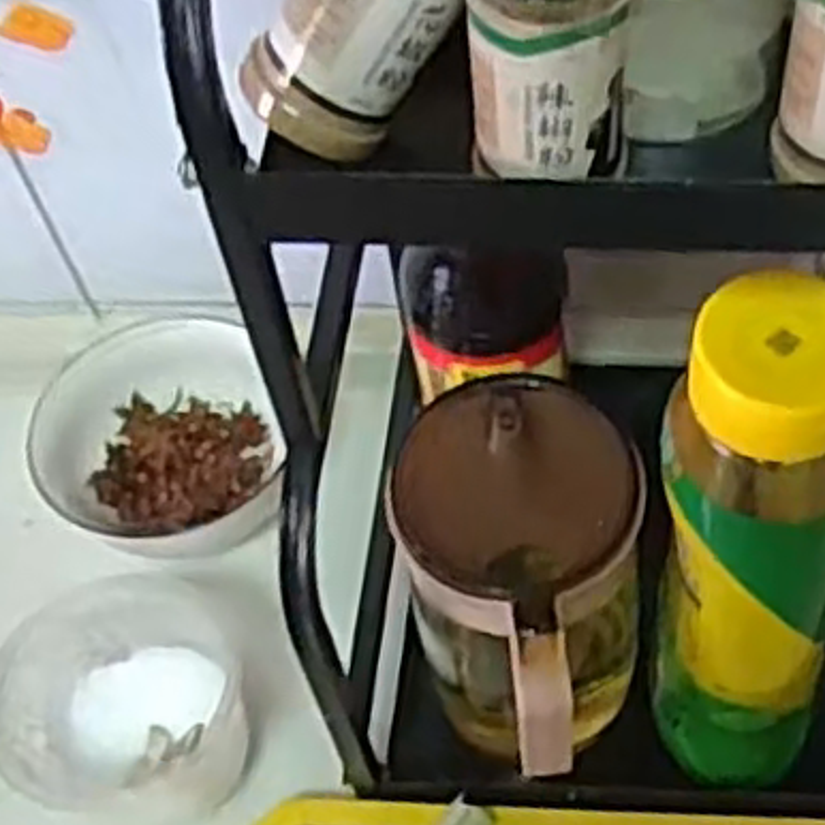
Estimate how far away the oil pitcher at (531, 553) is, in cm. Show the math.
Edges: (526, 374), (526, 779)
True size ≈ 15.1 cm
Size in the image = 779 − 374 = 405 px
Focal length ≈ 1330 px
Distance = focal length × true size ÷ size in the image = 1330 × 15.1 ÷ 405 = 49.6 cm
